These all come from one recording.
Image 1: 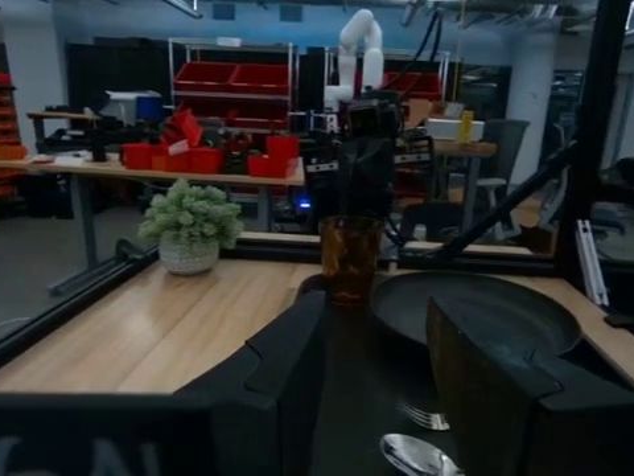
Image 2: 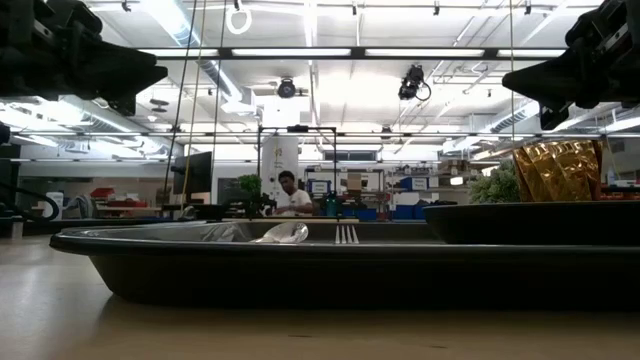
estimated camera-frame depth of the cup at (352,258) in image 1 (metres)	0.60
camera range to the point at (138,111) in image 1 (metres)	3.57
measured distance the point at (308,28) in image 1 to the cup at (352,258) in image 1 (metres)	4.77
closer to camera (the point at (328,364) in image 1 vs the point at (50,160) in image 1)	point at (328,364) in image 1
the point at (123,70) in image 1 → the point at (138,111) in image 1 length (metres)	1.67
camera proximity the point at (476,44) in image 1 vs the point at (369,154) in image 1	point at (369,154) in image 1
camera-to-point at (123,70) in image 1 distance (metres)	4.86
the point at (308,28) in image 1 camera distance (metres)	4.75
